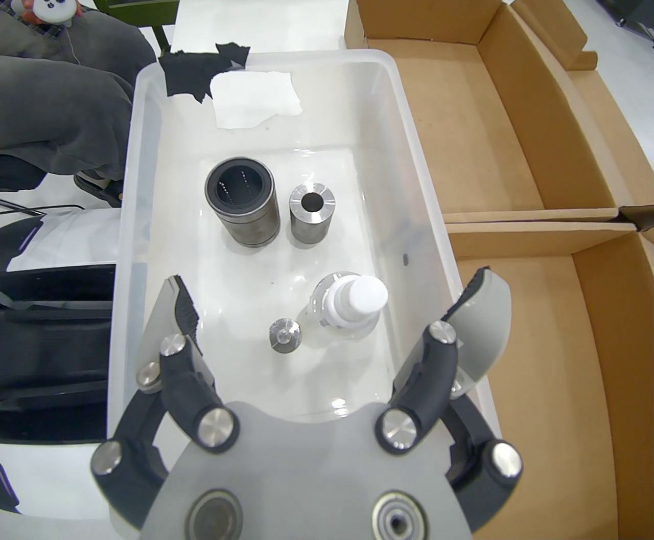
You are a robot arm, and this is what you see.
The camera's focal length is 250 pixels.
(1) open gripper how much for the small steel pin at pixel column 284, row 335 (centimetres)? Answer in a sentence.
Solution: A gripper closing on the small steel pin at pixel column 284, row 335 needs an opening of about 2.4 cm.
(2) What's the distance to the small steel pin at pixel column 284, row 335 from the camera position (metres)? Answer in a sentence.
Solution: Looking through the camera, the small steel pin at pixel column 284, row 335 is about 0.176 m away.
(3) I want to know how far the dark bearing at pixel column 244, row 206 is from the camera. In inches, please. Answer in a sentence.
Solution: The camera is separated from the dark bearing at pixel column 244, row 206 by 7.0 in.
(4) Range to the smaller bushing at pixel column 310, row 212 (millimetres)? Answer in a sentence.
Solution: The camera sees the smaller bushing at pixel column 310, row 212 at a depth of 201 mm.
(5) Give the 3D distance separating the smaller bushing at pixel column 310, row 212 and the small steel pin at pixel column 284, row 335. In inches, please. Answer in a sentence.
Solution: The distance from the smaller bushing at pixel column 310, row 212 to the small steel pin at pixel column 284, row 335 is 3.9 in.
